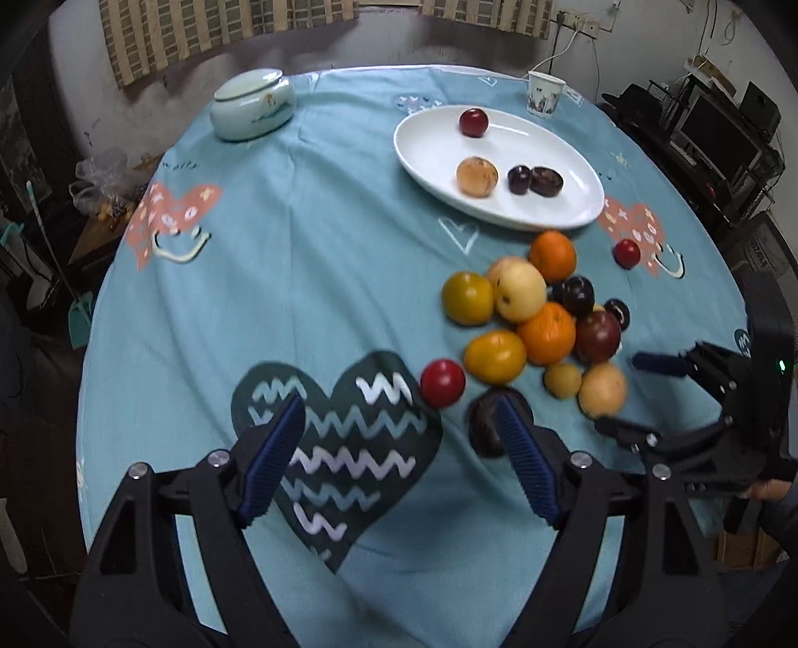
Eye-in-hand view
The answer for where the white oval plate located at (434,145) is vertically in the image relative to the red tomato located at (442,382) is up.
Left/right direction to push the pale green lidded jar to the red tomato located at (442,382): right.
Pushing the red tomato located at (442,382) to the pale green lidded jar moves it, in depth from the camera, farther
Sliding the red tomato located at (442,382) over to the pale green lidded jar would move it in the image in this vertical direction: up.
